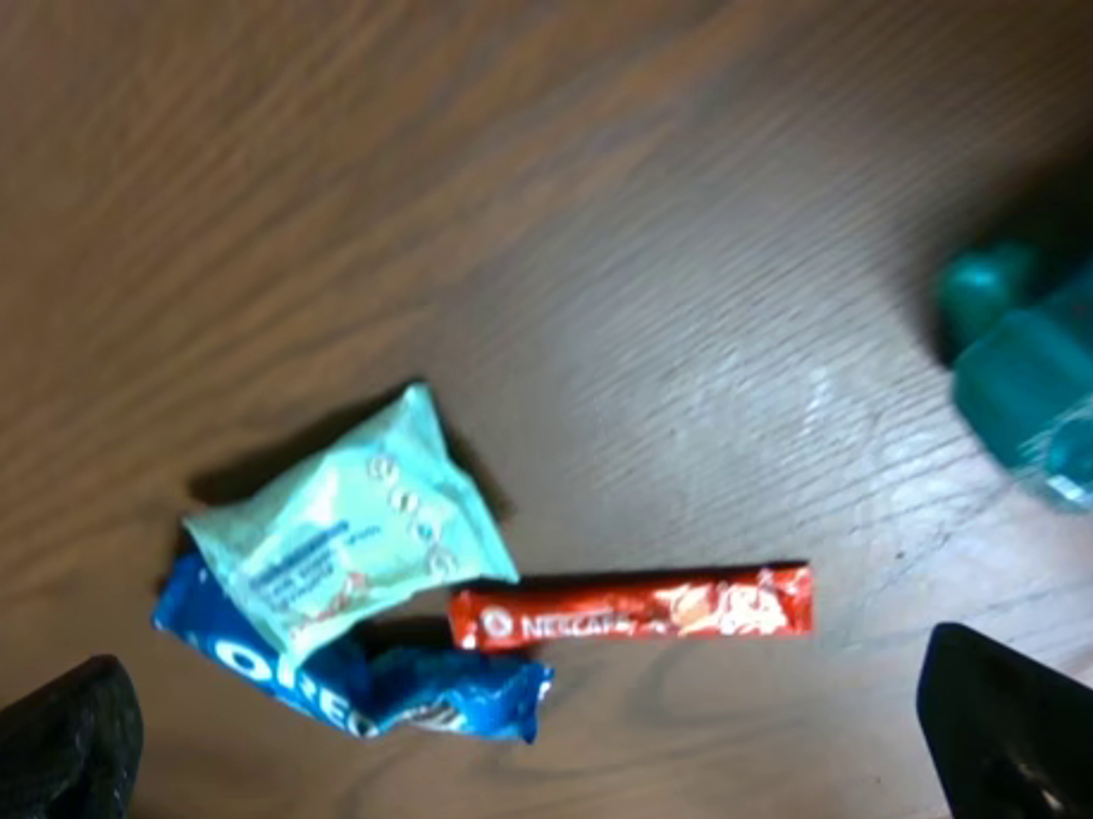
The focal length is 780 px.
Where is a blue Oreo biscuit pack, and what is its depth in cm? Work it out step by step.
Location: (440, 691)
Opposite edges: (157, 607), (535, 727)
Apparent size = √((535 - 157)² + (727 - 607)²) = 397 px
Physical size ≈ 18.8 cm
Depth = focal length × physical size / apparent size = 780 × 18.8 / 397 = 36.9 cm
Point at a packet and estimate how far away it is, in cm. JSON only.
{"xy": [366, 528], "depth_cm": 30.7}
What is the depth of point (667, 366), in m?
0.281
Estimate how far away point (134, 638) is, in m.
0.398
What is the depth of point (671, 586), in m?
0.329
